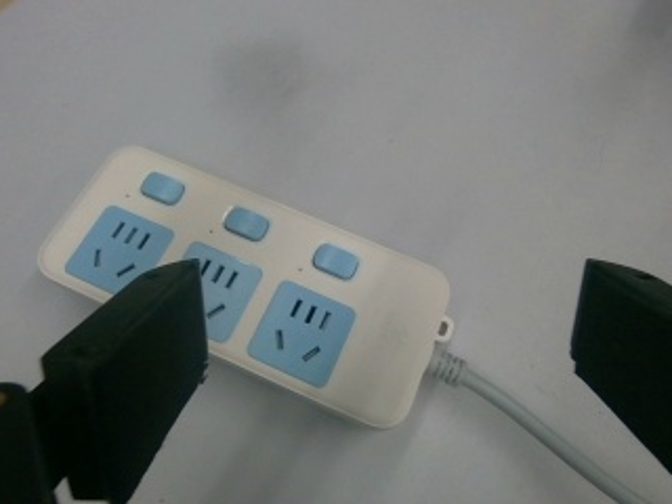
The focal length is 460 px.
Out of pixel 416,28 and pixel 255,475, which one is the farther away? pixel 416,28
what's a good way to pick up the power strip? grip it firmly across its narrow width by the plastic body, and don't pull it by the cord.
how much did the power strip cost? i can't tell its price from a photo.
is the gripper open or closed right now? it's open
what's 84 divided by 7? 84 divided by 7 is 12.
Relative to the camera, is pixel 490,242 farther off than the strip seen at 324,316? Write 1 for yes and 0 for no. 1
